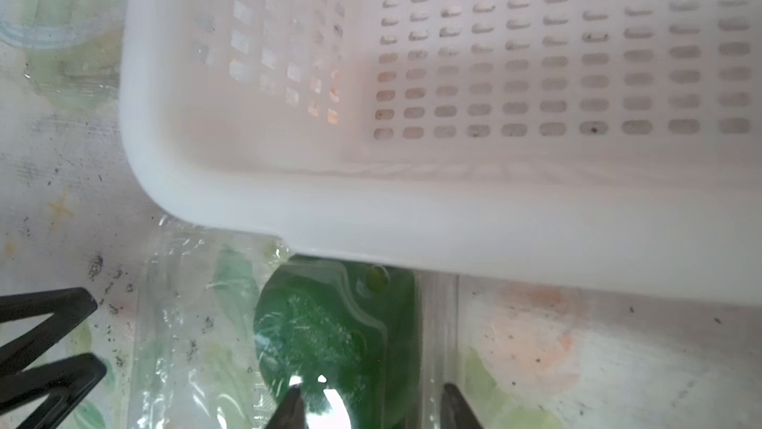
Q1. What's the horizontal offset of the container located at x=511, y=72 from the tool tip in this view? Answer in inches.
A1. Approximately 2.6 in to the right.

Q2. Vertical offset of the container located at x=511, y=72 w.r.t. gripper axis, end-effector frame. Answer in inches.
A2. Shift 2.4 in up to line up.

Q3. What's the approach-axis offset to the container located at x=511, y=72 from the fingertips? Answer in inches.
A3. About 4.5 in, forward only.

